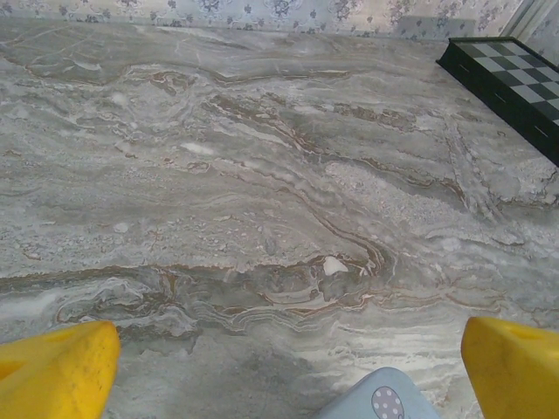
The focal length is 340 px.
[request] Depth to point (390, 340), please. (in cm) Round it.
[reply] 27
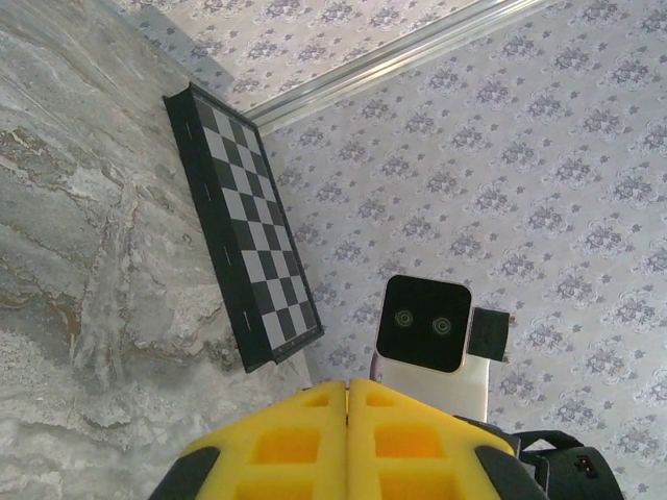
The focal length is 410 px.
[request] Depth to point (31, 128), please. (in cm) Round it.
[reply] 31
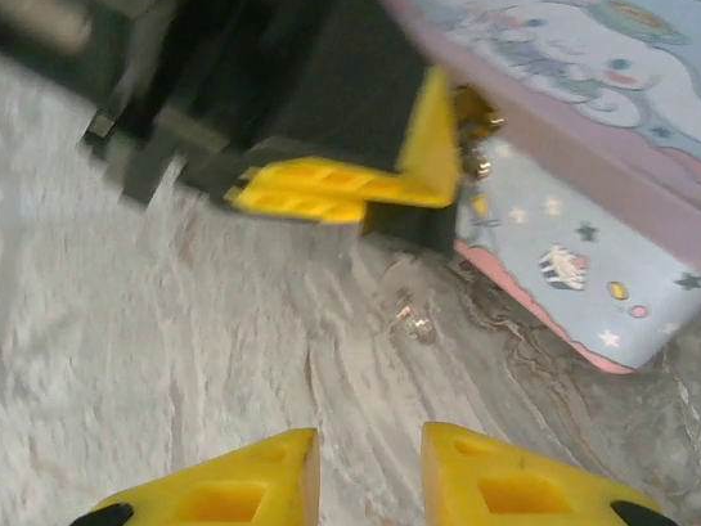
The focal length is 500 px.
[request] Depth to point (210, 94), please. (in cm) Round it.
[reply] 11
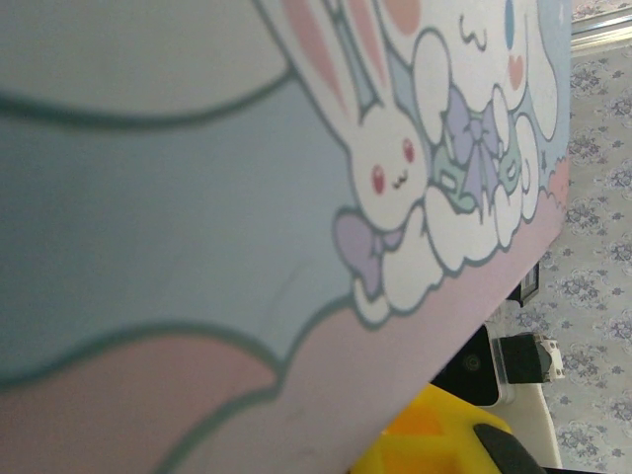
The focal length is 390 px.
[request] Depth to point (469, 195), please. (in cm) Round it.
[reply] 8
